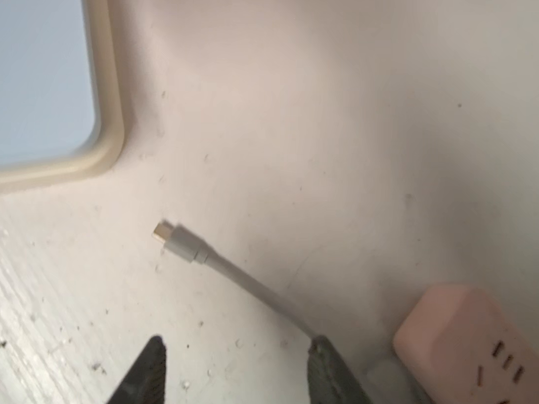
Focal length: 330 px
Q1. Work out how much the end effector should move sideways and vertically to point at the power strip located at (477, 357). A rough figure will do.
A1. right 0.10 m / down 0.05 m

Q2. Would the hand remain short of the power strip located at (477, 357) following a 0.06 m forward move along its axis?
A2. nope

